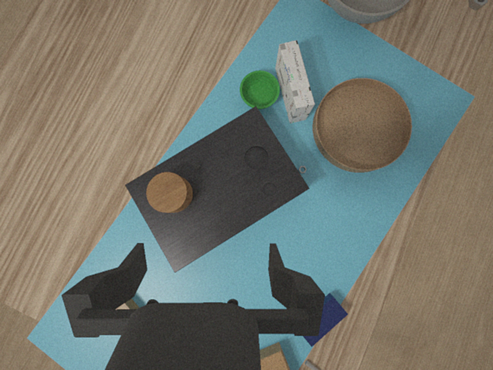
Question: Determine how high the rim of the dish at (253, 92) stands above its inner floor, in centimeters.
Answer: ~1.8 cm

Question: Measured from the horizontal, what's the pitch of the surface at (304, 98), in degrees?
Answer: ~0°

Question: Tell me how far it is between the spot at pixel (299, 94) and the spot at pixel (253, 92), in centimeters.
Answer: ~8.4 cm

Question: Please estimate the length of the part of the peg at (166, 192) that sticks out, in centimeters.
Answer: ~3.1 cm

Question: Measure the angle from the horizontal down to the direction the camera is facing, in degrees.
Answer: ~84°

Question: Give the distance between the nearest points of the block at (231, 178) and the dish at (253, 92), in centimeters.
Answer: ~0.5 cm

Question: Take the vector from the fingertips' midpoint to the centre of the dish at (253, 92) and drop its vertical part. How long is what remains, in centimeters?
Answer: ~20.1 cm

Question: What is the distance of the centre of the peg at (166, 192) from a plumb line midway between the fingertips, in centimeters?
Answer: ~8.5 cm

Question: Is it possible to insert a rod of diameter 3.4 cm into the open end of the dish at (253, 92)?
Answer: Yes

